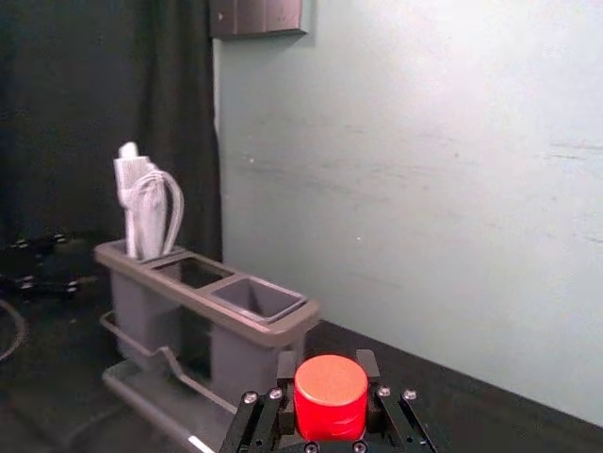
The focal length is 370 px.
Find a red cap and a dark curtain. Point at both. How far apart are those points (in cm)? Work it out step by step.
Red cap: at (330, 401), depth ≈ 11.5 cm
Dark curtain: at (95, 85), depth ≈ 78.6 cm
Gap in the image plane ≈ 57.3 cm
Depth gap = 78.6 − 11.5 = 67.1 cm
Distance = √(gap in the image plane² + depth gap²) = √(57.3² + 67.1²) = 88.2 cm
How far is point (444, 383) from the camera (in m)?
0.45
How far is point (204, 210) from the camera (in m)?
1.04
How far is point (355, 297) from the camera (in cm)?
88.7
